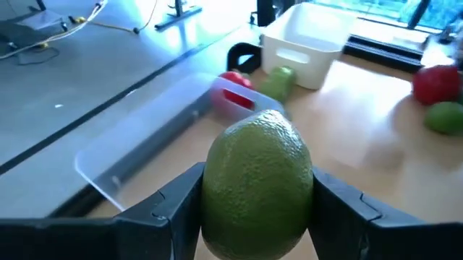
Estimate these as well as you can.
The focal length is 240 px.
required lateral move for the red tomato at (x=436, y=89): right
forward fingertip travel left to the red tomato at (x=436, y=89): 11 inches
